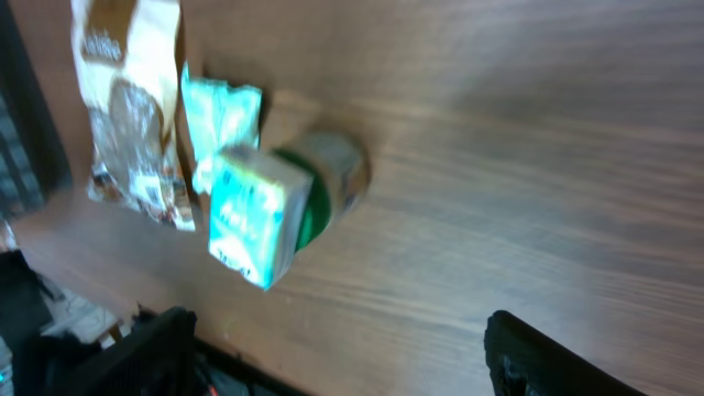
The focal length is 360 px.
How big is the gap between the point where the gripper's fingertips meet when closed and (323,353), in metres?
0.327

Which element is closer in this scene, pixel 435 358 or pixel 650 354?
pixel 650 354

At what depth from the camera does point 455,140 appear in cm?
23.7

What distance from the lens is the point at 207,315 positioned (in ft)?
1.570

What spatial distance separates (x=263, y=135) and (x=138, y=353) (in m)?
0.257

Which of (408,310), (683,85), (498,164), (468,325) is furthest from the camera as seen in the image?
(408,310)

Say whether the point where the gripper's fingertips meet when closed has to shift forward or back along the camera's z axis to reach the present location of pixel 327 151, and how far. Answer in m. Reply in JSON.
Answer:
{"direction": "forward", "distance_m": 0.150}

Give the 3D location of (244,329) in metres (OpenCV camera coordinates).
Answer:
(-0.131, 0.167, 0.447)

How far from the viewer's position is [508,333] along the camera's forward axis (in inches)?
3.43

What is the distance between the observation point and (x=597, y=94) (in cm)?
19.2

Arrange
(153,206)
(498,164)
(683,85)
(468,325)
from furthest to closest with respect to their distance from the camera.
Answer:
(153,206) → (468,325) → (498,164) → (683,85)

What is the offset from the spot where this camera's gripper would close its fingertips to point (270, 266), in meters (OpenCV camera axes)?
(-0.045, 0.006, 0.111)

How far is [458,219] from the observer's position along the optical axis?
25.8 cm

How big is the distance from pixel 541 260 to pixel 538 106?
0.340 ft

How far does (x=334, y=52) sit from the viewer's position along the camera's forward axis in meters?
0.253

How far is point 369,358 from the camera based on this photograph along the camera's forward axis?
359 mm

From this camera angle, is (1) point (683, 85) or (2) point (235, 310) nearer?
(1) point (683, 85)

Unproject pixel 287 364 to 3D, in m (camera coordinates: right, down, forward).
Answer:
(-0.075, 0.205, 0.432)

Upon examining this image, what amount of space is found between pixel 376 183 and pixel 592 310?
0.562 ft

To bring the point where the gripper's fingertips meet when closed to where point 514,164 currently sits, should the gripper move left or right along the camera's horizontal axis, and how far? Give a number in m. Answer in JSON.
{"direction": "right", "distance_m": 0.105}

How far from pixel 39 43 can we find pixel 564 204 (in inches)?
22.57

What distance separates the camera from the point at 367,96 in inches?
10.00

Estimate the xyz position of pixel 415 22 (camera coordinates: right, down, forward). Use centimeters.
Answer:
(4.1, -10.8, 22.1)

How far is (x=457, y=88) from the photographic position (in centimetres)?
22.4

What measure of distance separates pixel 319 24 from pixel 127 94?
7.99 inches

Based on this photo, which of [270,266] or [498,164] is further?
[498,164]

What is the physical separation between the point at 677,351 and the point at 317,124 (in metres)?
0.284
